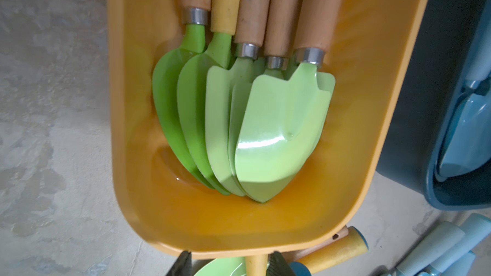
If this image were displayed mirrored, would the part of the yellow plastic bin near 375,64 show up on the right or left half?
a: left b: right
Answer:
a: left
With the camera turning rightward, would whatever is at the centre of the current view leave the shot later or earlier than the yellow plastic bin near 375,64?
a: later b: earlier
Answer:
b: earlier
